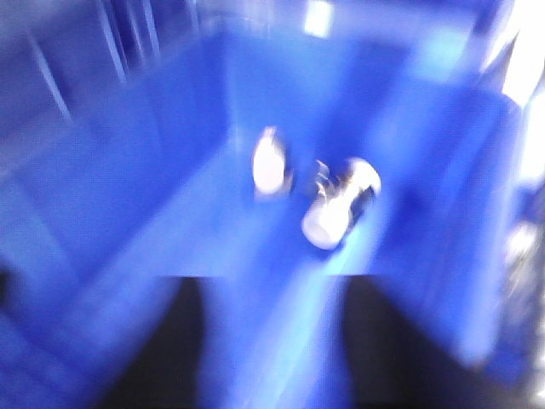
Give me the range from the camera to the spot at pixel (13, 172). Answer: ~0.303 meters
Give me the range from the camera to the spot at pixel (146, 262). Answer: ~0.415 meters
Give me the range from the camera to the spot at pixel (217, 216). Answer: ~0.458 meters
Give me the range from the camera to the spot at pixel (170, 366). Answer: ~0.078 meters
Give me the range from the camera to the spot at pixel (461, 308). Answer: ~0.241 meters
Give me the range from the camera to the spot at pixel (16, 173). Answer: ~0.305 meters
